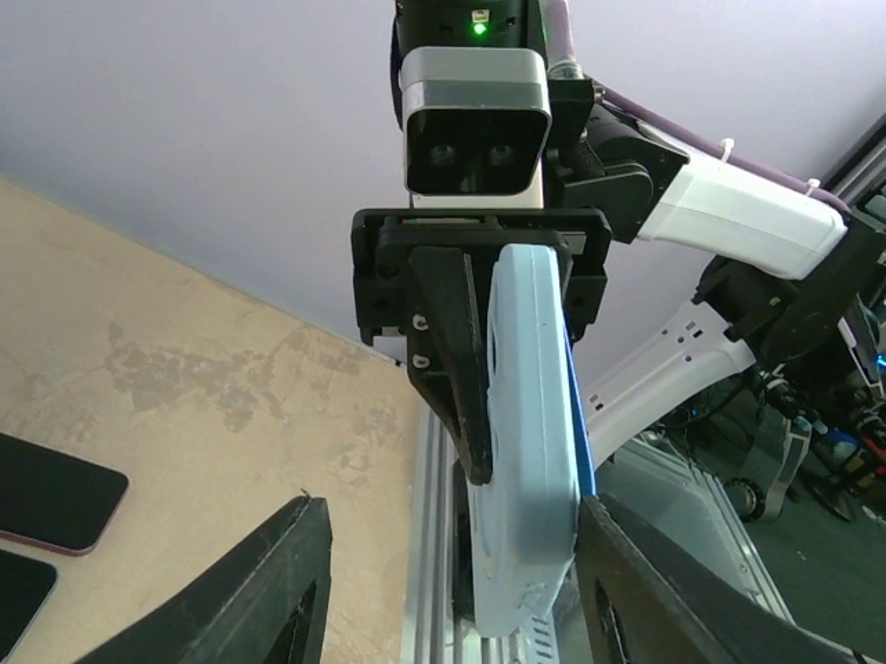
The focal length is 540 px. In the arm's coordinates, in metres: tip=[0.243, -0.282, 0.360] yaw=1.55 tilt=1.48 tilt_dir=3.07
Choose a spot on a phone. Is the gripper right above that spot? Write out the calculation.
Phone: at (60, 498)
Spot straight below the gripper: below the picture
Offset right in the picture ≈ -0.142 m
Offset up in the picture ≈ 0.205 m
Picture right, in the arm's axes = (cos(yaw), sin(yaw)) = (cos(1.55), sin(1.55)) = (0.021, 1.000)
Picture up, in the arm's axes = (-sin(yaw), cos(yaw)) = (-1.000, 0.021)
Move = offset right × picture right + offset up × picture up = -0.142 × (0.021, 1.000) + 0.205 × (-1.000, 0.021) = (-0.208, -0.138) m
New position = tip + move = (0.243, -0.282) + (-0.208, -0.138) = (0.035, -0.420) m
Length of the move = √((-0.208)² + (-0.138)²) = 0.250 m
Lined up (within 0.02 m)? 0.250 ≥ 0.02, so no
